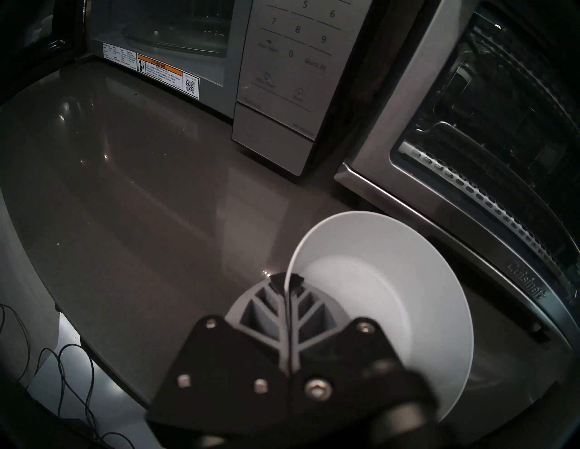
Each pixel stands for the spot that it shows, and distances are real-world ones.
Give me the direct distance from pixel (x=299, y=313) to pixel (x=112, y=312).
116 millimetres
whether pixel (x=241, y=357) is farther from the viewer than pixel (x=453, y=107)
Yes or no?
no
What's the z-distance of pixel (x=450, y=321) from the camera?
122 millimetres
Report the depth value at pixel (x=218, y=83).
240 millimetres
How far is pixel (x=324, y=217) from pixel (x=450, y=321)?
132 millimetres
